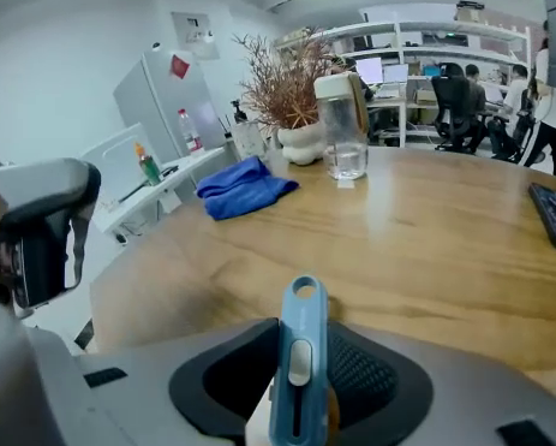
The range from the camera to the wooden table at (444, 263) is 4.6in.
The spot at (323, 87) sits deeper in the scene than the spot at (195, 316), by 2.2in.
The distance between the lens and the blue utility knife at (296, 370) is 3.5in.
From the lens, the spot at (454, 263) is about 4.4in away.
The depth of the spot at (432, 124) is 81.3in.
